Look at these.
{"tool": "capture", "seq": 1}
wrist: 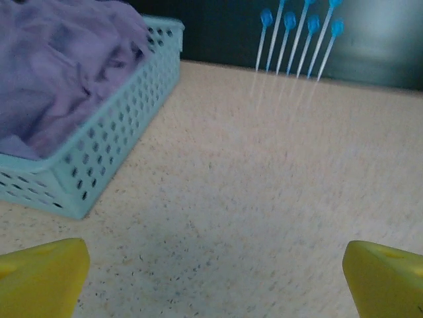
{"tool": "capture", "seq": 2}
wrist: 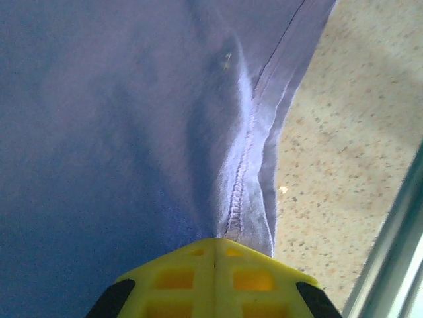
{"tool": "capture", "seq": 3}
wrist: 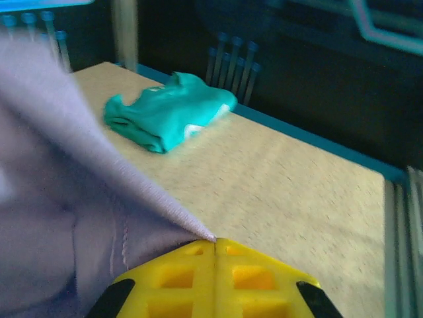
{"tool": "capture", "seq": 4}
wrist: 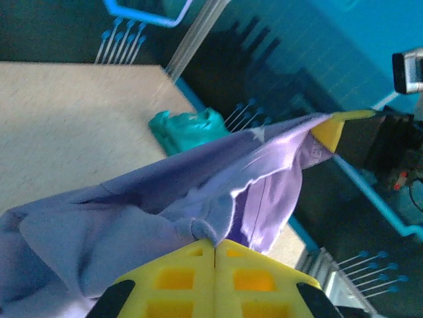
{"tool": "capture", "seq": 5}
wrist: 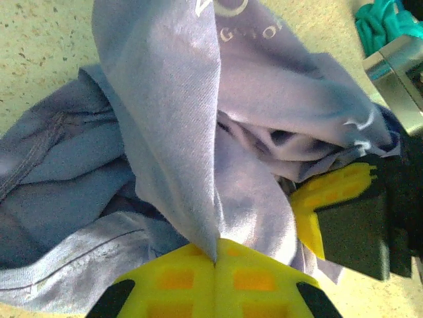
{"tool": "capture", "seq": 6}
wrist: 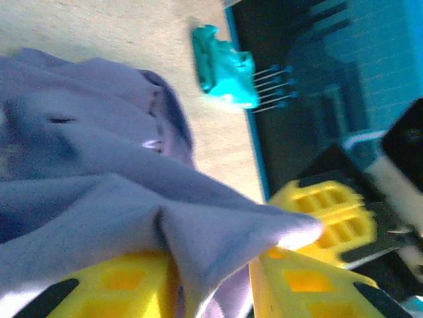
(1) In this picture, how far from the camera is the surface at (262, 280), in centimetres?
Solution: 7.6cm.
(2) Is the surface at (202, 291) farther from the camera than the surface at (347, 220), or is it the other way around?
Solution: The surface at (347, 220).
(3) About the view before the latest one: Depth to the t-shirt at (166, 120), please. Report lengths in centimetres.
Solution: 8.2cm.
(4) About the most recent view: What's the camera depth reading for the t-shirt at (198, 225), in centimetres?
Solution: 7.9cm.
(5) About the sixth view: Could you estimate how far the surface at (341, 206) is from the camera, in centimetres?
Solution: 14.2cm.
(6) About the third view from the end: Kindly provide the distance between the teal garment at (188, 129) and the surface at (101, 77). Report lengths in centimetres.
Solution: 25.3cm.
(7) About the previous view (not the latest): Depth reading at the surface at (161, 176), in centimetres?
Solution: 9.1cm.
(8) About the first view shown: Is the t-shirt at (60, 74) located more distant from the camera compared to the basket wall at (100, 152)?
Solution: Yes.
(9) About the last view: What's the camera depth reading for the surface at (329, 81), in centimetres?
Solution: 67.8cm.
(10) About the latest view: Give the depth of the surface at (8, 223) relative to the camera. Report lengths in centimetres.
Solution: 16.4cm.
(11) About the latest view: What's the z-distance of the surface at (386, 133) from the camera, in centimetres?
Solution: 14.9cm.
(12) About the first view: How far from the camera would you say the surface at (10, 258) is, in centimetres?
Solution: 7.4cm.
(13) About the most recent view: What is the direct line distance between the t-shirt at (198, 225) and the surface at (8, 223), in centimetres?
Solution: 15.4cm.
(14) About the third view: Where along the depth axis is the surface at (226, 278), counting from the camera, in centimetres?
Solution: 6.5cm.
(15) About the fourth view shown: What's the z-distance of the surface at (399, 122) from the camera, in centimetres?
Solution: 24.6cm.
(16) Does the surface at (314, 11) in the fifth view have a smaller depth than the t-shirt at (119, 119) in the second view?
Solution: No.
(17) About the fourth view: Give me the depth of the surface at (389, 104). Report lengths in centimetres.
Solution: 56.6cm.
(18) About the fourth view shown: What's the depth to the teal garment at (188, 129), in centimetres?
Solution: 62.7cm.
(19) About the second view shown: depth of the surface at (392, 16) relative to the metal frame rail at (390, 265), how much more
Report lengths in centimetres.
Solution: 3.5cm.
